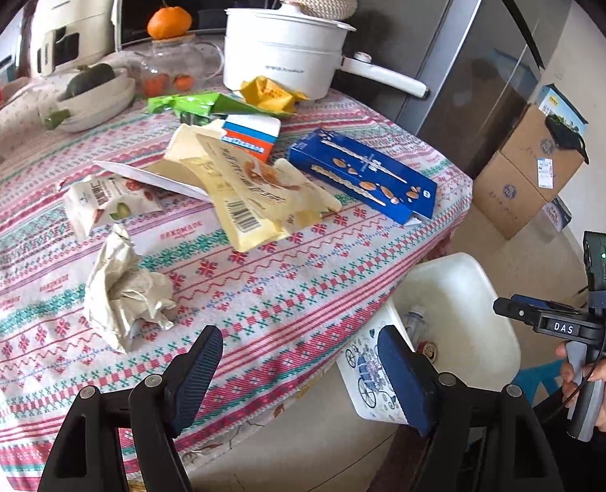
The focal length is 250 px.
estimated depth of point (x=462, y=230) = 88.6 cm
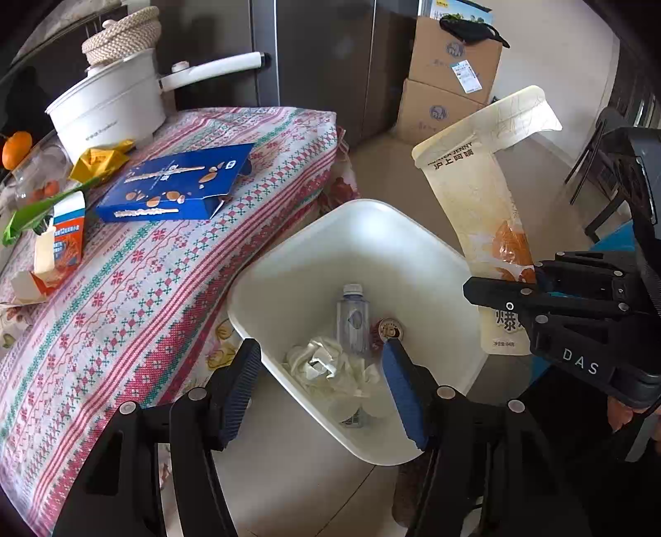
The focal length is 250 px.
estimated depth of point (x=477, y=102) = 68.6 cm
